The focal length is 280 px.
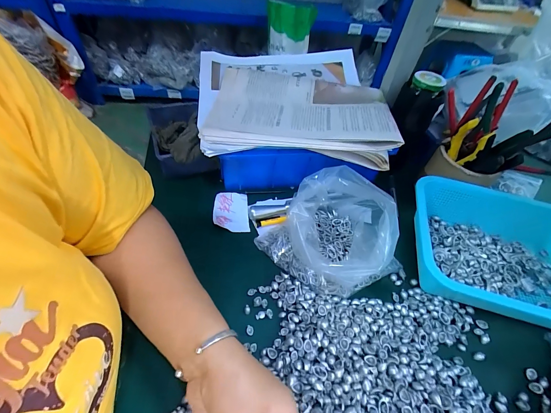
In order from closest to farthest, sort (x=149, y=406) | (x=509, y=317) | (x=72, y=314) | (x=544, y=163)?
1. (x=72, y=314)
2. (x=149, y=406)
3. (x=509, y=317)
4. (x=544, y=163)

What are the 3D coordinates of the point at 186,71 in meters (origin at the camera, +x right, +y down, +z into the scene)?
(-0.767, -1.162, 2.387)

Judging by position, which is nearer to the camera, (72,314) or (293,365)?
(72,314)

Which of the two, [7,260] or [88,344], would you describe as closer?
[7,260]

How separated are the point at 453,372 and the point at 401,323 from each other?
6.7 centimetres

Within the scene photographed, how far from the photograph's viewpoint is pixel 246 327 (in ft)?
1.06

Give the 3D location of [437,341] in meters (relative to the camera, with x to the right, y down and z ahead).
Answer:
(0.196, 0.162, 0.334)

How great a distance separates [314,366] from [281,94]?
1.370 ft

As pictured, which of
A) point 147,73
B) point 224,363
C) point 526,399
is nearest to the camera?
point 224,363

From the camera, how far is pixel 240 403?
8.00 inches

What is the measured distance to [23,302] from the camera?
0.15m

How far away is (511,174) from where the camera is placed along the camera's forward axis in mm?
546

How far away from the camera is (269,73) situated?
0.55 m

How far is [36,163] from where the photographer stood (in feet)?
0.55

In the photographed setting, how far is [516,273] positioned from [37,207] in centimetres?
55.4

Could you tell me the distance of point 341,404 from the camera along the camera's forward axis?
276 mm

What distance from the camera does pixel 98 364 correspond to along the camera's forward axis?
7.72 inches

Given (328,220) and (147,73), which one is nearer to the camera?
(328,220)

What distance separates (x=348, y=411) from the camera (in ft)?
0.89

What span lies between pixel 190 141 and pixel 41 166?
10.46 inches

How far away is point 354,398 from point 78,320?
26.2cm

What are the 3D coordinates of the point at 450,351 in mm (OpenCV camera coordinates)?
(211, 174, 334)

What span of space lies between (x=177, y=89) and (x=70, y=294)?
7.873ft
